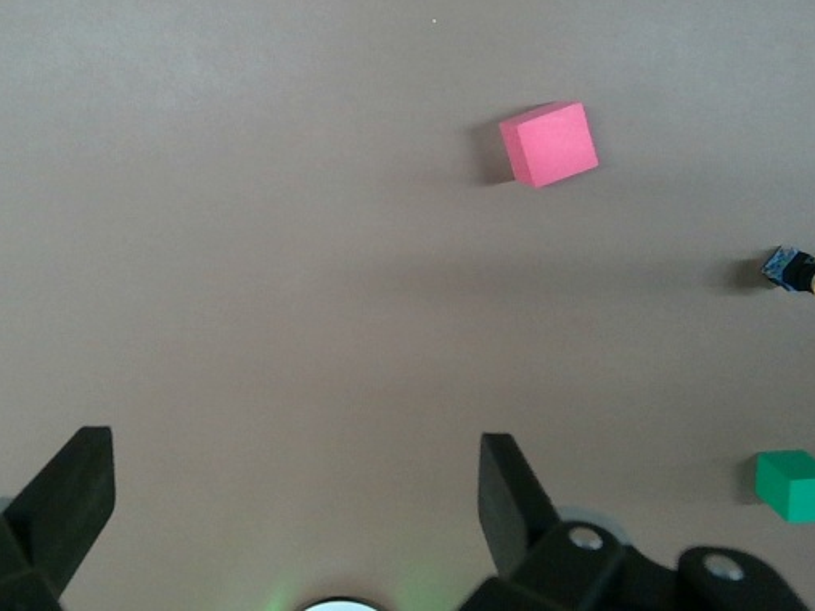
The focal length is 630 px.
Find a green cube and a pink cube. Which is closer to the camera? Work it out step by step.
Green cube: pixel (798, 483), depth: about 61.8 cm
Pink cube: pixel (550, 148), depth: about 54.4 cm
Compare the depths: 54.4 < 61.8
Closer: pink cube
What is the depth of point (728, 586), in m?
0.09
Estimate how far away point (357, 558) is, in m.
0.70
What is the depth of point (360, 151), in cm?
60.5
